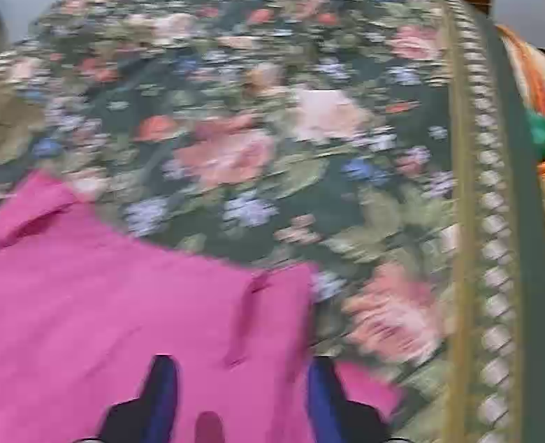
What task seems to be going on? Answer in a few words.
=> Handling or folding cloth
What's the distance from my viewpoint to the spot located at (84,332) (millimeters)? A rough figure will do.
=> 191 millimeters, roughly.
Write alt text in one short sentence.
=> A gripper hovers over a bright pink cloth lying on a dark green floral fabric.
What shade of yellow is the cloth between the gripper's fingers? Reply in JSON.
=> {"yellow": false, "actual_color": "bright pink"}
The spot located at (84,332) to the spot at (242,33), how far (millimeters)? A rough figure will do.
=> 401 millimeters or so.
